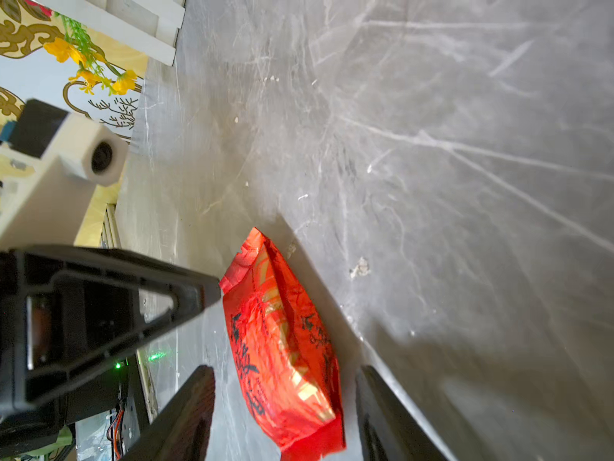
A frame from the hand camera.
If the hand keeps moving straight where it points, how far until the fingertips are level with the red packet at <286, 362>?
Approx. 1.5 centimeters
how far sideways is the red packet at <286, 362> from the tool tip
Right 0.2 centimeters
